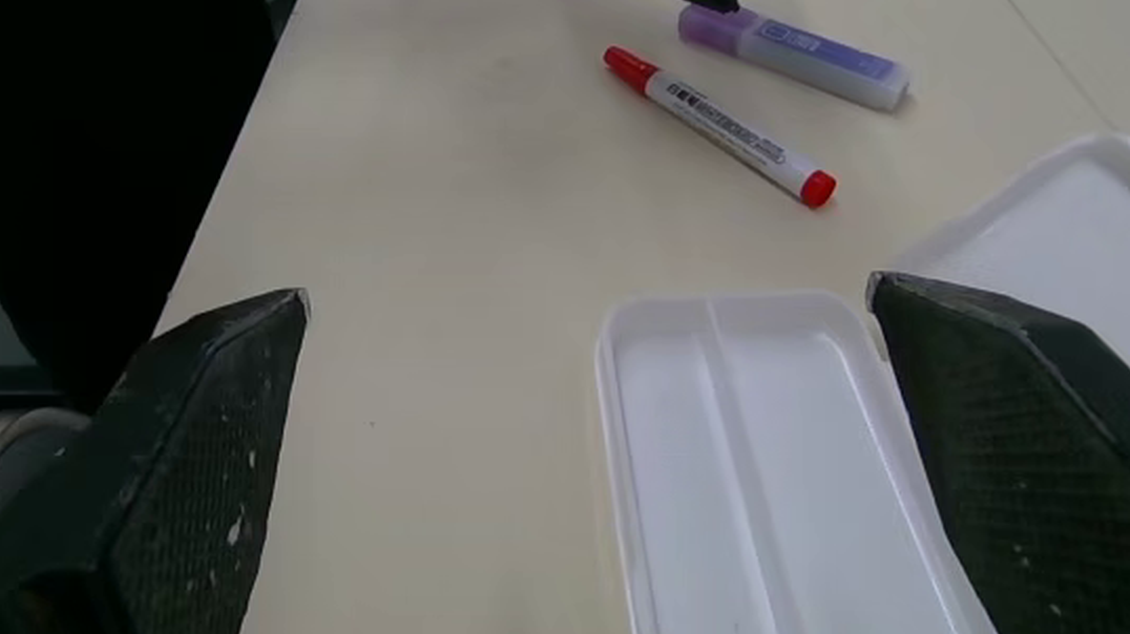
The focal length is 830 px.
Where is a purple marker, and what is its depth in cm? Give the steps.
Pixel: (866, 78)
Endpoints: (680, 13), (904, 92)
Size in the image = √((904 − 680)² + (92 − 13)²) = 238 px
Actual size ≈ 11.8 cm
Distance = focal length × actual size / size in the image = 830 × 11.8 / 238 = 41.2 cm
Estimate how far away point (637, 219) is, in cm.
33.9
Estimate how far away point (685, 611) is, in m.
0.220
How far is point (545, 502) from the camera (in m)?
0.250
